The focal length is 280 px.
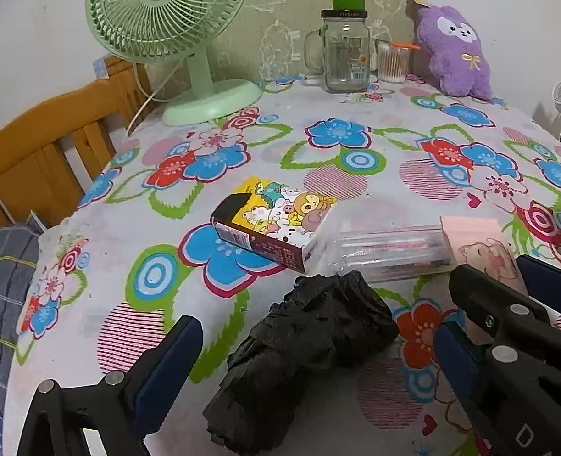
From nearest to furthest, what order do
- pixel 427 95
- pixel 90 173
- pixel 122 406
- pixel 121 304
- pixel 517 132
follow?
1. pixel 122 406
2. pixel 121 304
3. pixel 517 132
4. pixel 427 95
5. pixel 90 173

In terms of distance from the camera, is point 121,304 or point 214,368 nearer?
point 214,368

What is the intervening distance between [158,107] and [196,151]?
288 millimetres

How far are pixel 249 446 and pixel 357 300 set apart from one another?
82mm

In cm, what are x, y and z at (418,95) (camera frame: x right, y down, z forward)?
(21.8, -22.1, 38.7)

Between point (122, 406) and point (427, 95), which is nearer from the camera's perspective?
point (122, 406)

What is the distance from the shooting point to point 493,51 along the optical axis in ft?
1.408

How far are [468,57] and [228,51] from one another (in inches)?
17.56

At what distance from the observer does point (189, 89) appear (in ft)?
1.501

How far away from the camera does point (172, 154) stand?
31.8 cm

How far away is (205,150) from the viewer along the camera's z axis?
0.310m

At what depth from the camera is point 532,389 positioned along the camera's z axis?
31 mm

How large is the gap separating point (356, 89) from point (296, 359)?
1.371 ft

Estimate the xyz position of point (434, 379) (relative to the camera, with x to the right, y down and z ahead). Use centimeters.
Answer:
(7.4, 7.5, 10.9)

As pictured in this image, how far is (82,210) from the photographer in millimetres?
269

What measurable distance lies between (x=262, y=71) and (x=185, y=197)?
384 mm

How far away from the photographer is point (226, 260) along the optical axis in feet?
0.611

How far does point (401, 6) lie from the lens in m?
0.398

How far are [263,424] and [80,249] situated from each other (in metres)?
0.230

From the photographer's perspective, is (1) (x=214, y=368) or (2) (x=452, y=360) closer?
(2) (x=452, y=360)

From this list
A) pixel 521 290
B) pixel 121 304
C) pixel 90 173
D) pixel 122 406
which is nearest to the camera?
pixel 122 406

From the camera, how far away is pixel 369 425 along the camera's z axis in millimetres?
101

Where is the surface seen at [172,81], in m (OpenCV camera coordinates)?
(-0.231, -0.299, 0.498)
